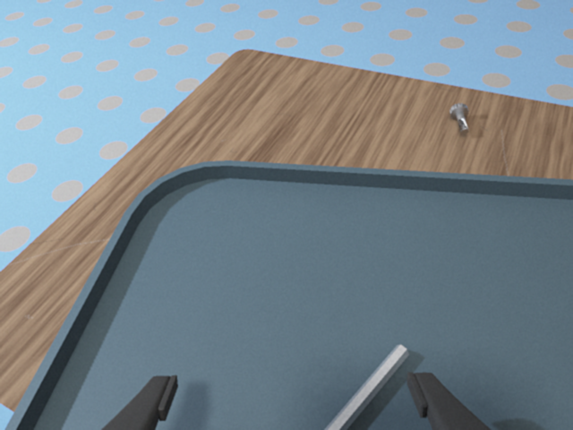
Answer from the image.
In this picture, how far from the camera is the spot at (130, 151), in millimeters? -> 267 mm
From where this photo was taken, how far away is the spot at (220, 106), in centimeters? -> 29.0 cm
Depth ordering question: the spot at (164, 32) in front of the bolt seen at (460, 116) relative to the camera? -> no
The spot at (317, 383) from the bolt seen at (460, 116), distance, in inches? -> 6.5 in
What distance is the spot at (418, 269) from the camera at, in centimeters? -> 19.3 cm
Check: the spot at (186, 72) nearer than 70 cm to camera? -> yes
